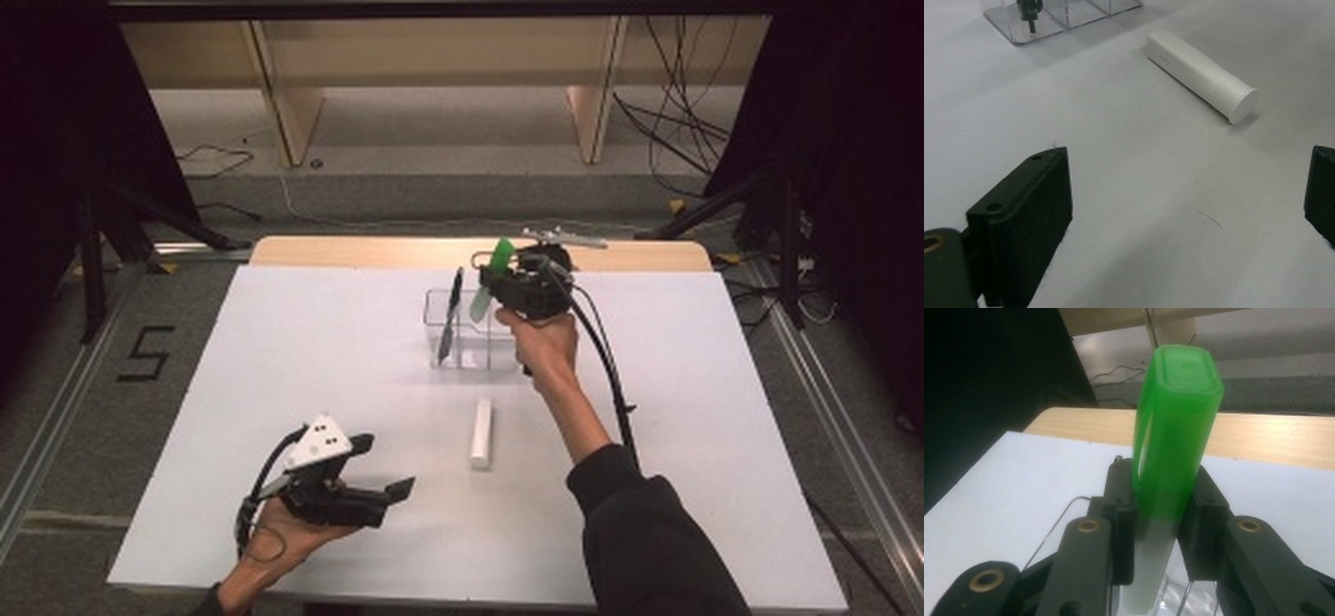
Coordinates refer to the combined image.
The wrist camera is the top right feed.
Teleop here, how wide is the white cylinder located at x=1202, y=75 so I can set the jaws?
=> approximately 0.025 metres
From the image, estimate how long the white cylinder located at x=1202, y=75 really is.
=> approximately 0.094 metres
